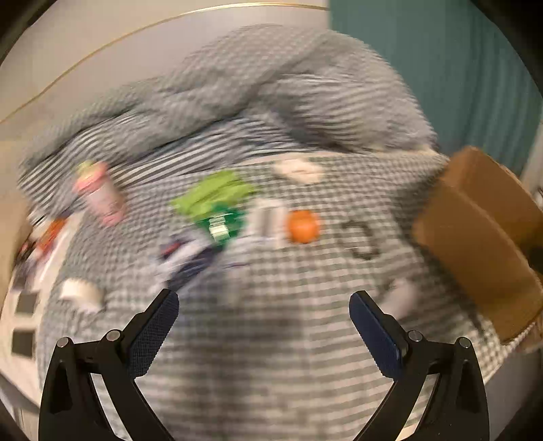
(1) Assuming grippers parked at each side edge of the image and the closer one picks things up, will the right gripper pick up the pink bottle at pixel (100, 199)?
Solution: no
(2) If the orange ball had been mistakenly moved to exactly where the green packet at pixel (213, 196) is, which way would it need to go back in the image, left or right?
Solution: right
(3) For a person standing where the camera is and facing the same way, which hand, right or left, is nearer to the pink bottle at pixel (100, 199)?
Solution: left
